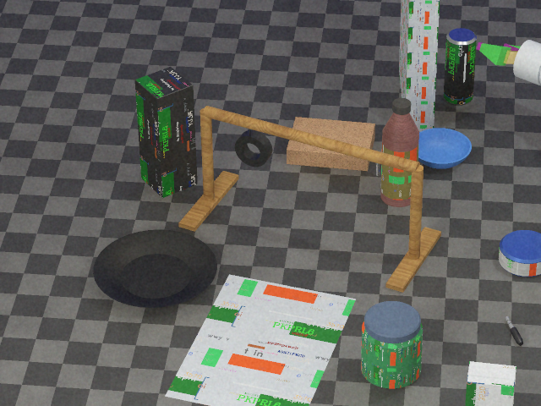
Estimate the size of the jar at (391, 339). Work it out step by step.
Physical size ~ 12.8 cm
Opposite edges: (390, 388), (393, 301)
Size in pixels = sqrt((393 - 390)**2 + (388 - 301)**2) = 87 px
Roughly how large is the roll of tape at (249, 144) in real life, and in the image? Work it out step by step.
Physical size ~ 5.6 cm
Opposite edges: (240, 137), (267, 159)
Size in pixels = sqrt((267 - 240)**2 + (159 - 137)**2) = 35 px
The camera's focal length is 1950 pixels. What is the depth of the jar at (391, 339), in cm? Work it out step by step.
Depth = focal length * physical size / size in pixels = 1950 * 12.8 / 87 = 286.9 cm
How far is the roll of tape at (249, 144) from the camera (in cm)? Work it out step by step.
Depth = focal length * physical size / size in pixels = 1950 * 5.6 / 35 = 312.0 cm
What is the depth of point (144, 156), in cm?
327.3
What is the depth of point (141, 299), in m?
3.050
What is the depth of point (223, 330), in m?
2.999
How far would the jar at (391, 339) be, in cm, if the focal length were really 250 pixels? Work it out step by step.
Depth = focal length * physical size / size in pixels = 250 * 12.8 / 87 = 36.8 cm
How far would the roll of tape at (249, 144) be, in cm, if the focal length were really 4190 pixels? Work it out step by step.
Depth = focal length * physical size / size in pixels = 4190 * 5.6 / 35 = 670.4 cm
